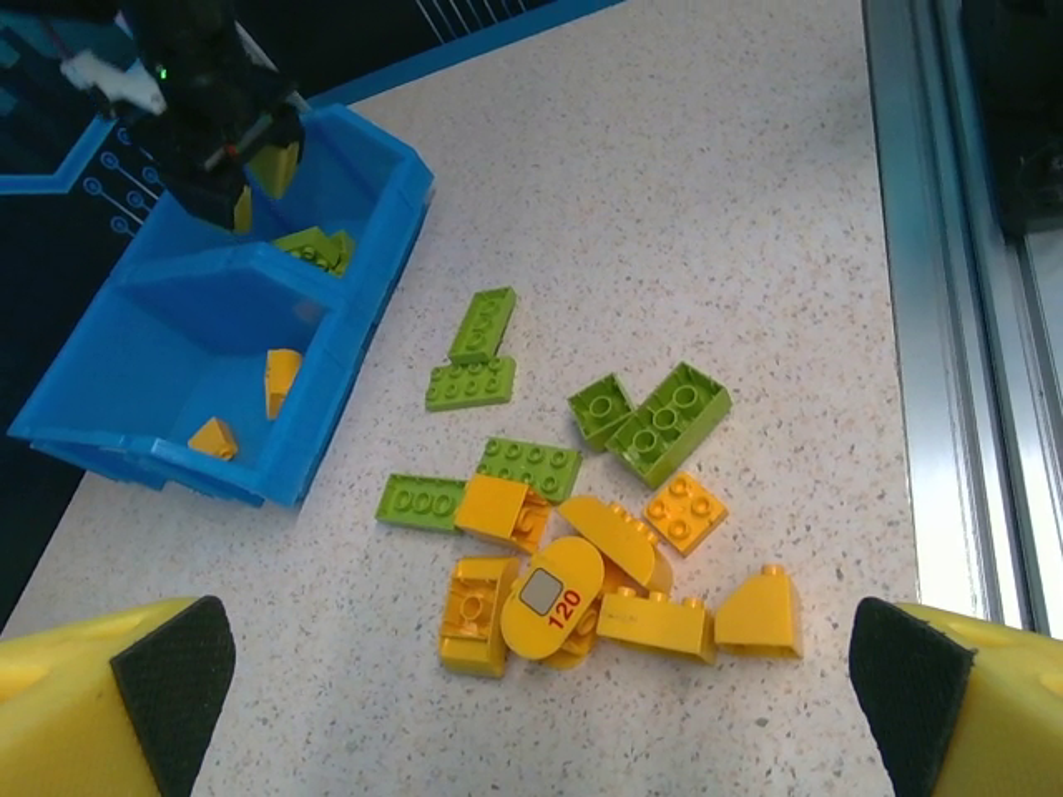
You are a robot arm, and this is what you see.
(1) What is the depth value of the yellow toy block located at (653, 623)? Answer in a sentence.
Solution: It's 28 cm away.
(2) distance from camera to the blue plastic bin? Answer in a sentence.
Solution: It's about 58 cm away.
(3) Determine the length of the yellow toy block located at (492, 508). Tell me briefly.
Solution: Roughly 5 cm.
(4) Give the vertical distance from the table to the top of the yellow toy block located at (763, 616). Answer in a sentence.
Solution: It reaches 3 cm.
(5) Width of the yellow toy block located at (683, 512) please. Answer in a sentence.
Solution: That'd be about 3 cm.
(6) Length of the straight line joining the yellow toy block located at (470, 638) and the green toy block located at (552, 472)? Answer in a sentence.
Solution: They're about 10 cm apart.
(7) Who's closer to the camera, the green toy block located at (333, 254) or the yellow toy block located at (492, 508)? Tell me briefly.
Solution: Going with the yellow toy block.
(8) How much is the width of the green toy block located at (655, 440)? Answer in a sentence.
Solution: It measures about 4 cm.
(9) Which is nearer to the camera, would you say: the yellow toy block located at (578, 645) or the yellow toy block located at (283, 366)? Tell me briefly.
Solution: Closer: the yellow toy block located at (578, 645)
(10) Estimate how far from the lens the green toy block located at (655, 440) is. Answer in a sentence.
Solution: The green toy block located at (655, 440) sits about 34 cm away.
